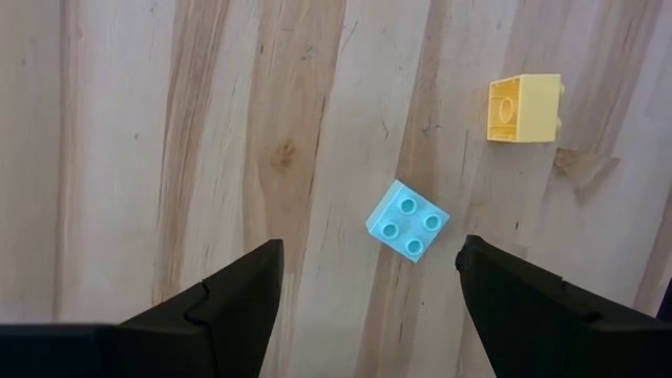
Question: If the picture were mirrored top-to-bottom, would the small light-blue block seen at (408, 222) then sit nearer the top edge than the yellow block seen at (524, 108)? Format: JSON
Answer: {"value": "yes"}

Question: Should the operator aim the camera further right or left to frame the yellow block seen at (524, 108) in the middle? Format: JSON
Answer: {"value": "right"}

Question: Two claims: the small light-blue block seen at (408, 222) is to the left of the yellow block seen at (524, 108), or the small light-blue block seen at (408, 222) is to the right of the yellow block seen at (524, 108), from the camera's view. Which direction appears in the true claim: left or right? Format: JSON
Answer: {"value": "left"}

